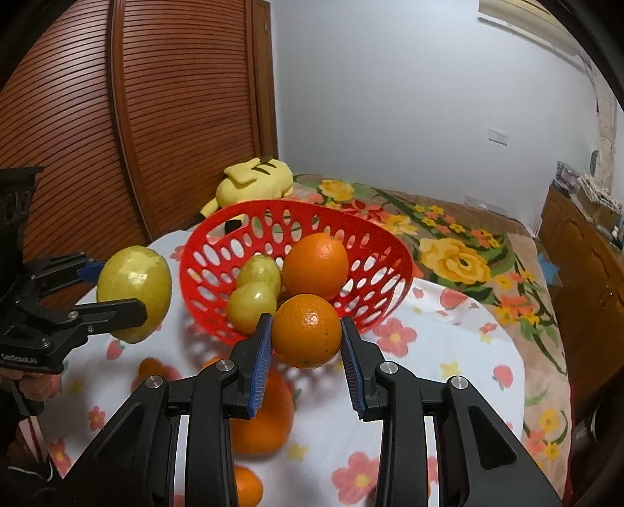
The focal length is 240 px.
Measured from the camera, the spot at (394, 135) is 1673 mm away.
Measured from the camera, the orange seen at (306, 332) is 102 mm away.
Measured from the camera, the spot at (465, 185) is 1604 mm away.
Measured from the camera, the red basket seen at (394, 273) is 242 mm away.
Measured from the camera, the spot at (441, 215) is 1065 mm away.
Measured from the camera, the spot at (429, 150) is 1604 mm away.
